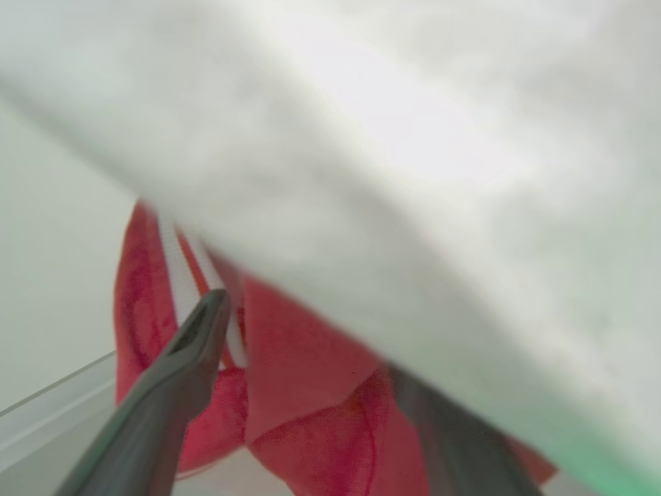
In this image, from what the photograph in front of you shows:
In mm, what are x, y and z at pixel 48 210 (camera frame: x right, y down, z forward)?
(-340, -45, 442)

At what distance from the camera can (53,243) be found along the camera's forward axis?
45.8 cm

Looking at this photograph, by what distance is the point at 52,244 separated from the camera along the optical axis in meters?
0.458

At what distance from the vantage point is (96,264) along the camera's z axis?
0.466 meters

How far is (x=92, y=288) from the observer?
468 millimetres

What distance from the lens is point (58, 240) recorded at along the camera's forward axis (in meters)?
0.458

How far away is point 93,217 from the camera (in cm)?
45.8

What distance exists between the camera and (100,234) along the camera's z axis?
1.517ft

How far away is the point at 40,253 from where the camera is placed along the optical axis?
0.456m

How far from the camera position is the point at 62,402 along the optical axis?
483mm
